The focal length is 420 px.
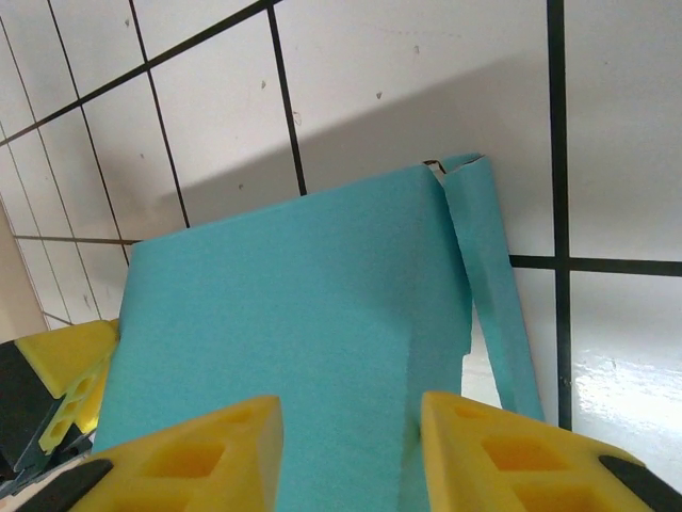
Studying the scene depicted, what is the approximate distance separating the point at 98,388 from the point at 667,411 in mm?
256

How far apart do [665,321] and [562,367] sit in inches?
1.26

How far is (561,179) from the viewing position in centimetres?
11.6

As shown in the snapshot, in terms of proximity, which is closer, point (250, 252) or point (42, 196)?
point (250, 252)

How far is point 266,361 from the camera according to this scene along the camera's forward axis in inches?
5.42

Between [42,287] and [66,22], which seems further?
[42,287]

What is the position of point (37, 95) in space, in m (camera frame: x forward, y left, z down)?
(0.331, 0.241, -0.131)

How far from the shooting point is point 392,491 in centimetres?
9.9

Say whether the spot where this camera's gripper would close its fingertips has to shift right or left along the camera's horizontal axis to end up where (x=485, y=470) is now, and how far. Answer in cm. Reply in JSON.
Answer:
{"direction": "right", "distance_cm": 1.9}

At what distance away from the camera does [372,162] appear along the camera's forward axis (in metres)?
0.15

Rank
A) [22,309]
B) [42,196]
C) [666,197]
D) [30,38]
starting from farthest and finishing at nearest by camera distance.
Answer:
[22,309]
[42,196]
[30,38]
[666,197]

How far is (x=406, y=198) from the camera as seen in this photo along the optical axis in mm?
115

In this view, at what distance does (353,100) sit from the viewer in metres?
0.15

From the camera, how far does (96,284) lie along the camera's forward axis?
37.7cm

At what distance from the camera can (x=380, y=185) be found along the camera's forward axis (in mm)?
121

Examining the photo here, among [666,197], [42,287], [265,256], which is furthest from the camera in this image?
[42,287]

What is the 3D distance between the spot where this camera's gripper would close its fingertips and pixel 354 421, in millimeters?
19

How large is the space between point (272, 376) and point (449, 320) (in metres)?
0.06

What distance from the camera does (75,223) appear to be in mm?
365

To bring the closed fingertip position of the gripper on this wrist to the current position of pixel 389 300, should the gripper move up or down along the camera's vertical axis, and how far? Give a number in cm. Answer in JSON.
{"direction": "up", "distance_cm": 2.4}

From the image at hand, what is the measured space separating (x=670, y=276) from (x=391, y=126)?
91mm

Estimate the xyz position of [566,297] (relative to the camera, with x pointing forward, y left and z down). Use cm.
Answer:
(12.4, -6.7, 1.1)

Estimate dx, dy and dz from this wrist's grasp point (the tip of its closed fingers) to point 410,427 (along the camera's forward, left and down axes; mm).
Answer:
(10, -15, 6)

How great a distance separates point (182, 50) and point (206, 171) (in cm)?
5.8

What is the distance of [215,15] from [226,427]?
0.17 m

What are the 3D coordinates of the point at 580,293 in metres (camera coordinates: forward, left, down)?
(0.121, -0.070, 0.010)
